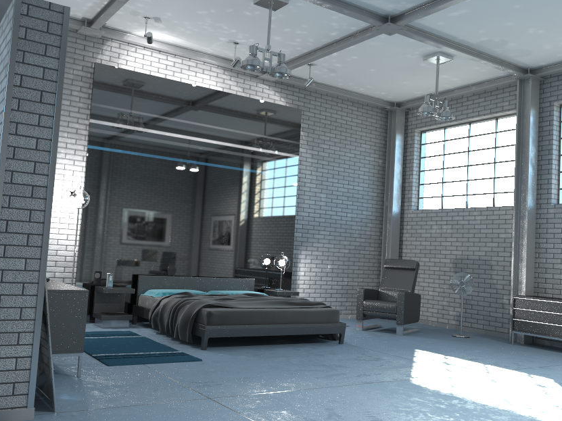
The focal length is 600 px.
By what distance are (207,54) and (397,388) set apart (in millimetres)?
5953

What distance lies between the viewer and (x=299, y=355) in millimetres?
6395

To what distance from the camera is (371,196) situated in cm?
1099

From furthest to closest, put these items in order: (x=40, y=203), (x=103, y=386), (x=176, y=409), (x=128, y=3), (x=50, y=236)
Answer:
(x=50, y=236) > (x=128, y=3) > (x=103, y=386) > (x=176, y=409) > (x=40, y=203)

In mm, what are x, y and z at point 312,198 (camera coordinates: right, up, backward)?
(546, 209, -10264)

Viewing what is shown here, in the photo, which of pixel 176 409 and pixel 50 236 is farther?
pixel 50 236

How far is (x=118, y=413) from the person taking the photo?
3810mm

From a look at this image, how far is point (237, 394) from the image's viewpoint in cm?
445

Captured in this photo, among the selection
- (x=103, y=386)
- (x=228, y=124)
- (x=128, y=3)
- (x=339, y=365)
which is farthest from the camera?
(x=228, y=124)

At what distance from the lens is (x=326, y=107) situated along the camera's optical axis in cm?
1049

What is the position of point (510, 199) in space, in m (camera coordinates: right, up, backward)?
(3.61, 0.18, -9.31)

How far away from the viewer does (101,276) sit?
26.7ft

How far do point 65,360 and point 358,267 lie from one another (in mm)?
6296

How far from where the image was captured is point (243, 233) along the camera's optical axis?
9.34 metres

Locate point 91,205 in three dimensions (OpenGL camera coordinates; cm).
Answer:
(-253, 7, -812)

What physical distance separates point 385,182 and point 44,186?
26.7 ft

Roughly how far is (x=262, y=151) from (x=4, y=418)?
657 cm

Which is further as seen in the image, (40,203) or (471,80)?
(471,80)

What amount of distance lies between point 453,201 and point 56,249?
6393 millimetres

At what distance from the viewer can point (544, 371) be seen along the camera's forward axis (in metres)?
6.17

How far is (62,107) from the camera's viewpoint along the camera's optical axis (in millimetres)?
8097

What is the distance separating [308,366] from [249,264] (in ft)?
12.4

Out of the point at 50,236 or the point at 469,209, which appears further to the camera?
the point at 469,209
